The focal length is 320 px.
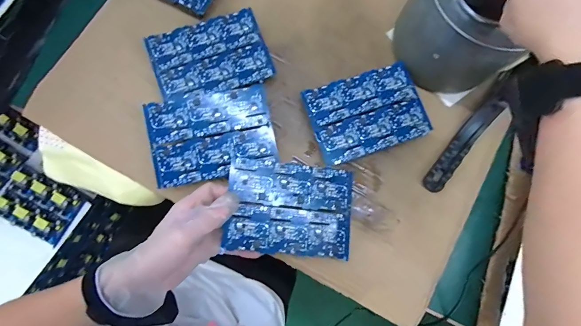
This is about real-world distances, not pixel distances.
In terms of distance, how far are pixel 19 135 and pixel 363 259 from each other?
64.6 cm

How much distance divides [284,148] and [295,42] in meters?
0.142

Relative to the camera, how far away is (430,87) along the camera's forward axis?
0.396 m

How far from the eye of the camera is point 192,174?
349 mm

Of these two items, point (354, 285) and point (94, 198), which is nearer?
point (354, 285)

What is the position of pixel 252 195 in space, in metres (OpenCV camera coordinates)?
(-0.040, 0.034, 0.330)

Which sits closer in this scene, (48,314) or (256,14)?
(48,314)

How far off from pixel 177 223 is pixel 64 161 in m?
0.199

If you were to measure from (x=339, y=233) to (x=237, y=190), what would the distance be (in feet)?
0.386

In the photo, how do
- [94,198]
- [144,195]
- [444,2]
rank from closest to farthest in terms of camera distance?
[444,2] → [144,195] → [94,198]

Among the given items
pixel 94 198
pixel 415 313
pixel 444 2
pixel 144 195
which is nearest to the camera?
pixel 444 2

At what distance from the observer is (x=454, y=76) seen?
0.369 m

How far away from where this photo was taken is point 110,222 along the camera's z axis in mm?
729

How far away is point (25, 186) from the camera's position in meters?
0.566

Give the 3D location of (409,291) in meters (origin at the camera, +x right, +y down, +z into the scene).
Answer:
(0.130, 0.141, 0.346)

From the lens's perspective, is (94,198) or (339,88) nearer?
(339,88)

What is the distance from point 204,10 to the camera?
39.7cm

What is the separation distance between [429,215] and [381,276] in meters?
0.090

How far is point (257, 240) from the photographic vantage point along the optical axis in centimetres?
32.4

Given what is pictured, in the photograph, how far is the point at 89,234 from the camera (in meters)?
0.653

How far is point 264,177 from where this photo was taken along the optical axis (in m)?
0.336

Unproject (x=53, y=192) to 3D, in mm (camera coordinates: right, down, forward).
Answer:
(-423, 53, 563)

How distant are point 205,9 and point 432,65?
11.12 inches
